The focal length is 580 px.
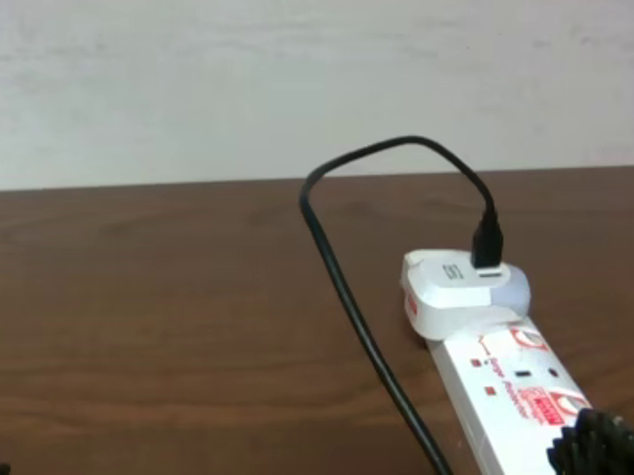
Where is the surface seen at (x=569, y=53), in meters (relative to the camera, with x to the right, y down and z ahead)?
(0.246, -0.180, 0.594)

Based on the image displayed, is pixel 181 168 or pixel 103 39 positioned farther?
pixel 181 168

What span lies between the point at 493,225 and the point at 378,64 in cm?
29.0

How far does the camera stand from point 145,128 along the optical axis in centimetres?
58.2

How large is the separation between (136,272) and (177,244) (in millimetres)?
52

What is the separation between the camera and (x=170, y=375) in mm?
344

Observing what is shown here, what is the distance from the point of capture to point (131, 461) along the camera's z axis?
0.286 metres

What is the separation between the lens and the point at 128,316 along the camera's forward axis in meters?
0.398

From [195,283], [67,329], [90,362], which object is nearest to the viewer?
[90,362]

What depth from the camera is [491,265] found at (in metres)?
0.356

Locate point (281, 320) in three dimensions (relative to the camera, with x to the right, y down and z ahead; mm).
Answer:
(-25, 58, 395)

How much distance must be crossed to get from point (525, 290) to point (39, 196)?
0.479 meters

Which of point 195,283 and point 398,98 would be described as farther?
point 398,98

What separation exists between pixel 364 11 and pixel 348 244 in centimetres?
22.9

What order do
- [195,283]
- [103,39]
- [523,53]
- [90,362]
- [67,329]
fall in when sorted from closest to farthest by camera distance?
1. [90,362]
2. [67,329]
3. [195,283]
4. [103,39]
5. [523,53]

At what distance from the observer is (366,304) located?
1.352 feet

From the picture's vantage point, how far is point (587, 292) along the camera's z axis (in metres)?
0.432

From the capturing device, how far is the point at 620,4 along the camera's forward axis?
57.7cm

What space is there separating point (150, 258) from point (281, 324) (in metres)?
0.145

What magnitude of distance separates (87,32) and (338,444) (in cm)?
44.6

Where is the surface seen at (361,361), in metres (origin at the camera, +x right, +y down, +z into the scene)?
(0.027, 0.077, 0.358)

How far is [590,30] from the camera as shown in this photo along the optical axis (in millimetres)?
586

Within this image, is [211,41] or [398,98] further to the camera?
[398,98]
